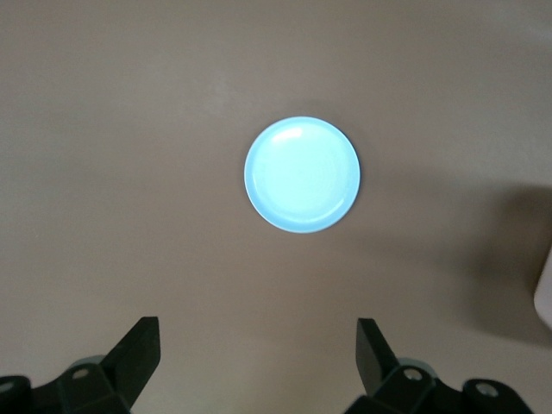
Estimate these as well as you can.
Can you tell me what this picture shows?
A light blue, shiny round object sits on a plain greyish-beige surface, with two black gripper fingers reaching in from the bottom of the view.
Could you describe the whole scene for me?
The camera looks at a smooth, mostly empty greyish-beige surface with a pale blue disc-like item resting on it. Black gripper fingers show at the lower left and lower right. At the right edge, part of a whitish object is visible beside a dark, soft shadow.
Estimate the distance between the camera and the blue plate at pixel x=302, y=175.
approximately 22 in
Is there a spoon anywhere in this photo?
No, there's no spoon in view.
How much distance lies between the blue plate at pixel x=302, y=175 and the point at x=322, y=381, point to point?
approximately 15 in
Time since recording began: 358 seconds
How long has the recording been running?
It has been running for 358 seconds.
